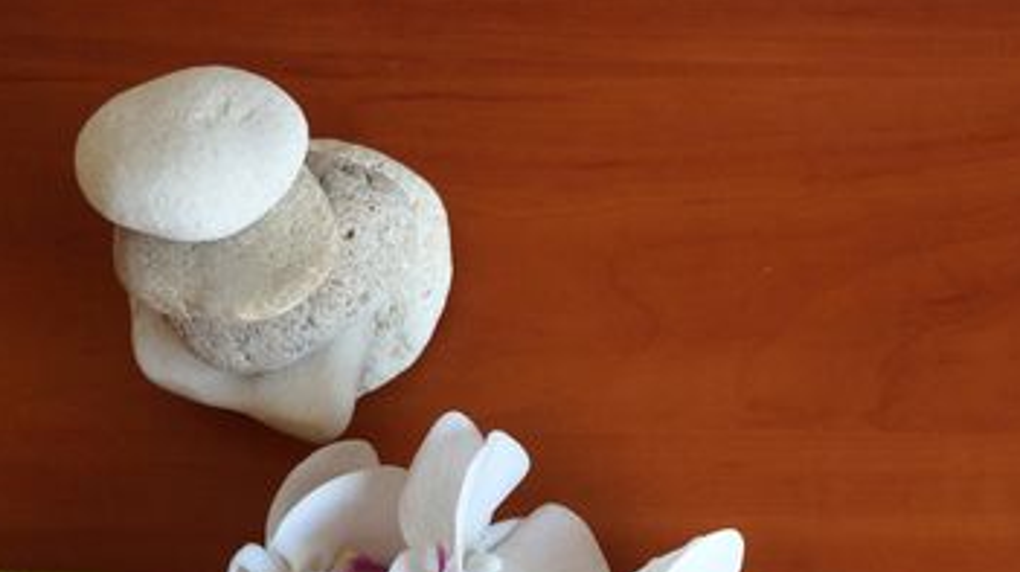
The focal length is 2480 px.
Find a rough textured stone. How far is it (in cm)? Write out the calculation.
Position in the image: (329, 317)
Endpoints: (207, 405), (443, 207)
Apparent span = sqrt((443 - 207)^2 + (405 - 207)^2) = 308 px
Actual span ≈ 9.3 cm
Depth = focal length * actual span / apparent span = 2480 * 9.3 / 308 = 74.9 cm
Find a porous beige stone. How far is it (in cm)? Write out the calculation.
Position in the image: (236, 262)
Endpoints: (126, 288), (338, 239)
Apparent span = sqrt((338 - 126)^2 + (288 - 239)^2) = 218 px
Actual span ≈ 6.2 cm
Depth = focal length * actual span / apparent span = 2480 * 6.2 / 218 = 70.5 cm
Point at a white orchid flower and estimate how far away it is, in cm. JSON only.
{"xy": [489, 564], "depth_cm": 71.4}
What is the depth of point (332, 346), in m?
0.750
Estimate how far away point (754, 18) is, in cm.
81.9
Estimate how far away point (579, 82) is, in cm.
81.3
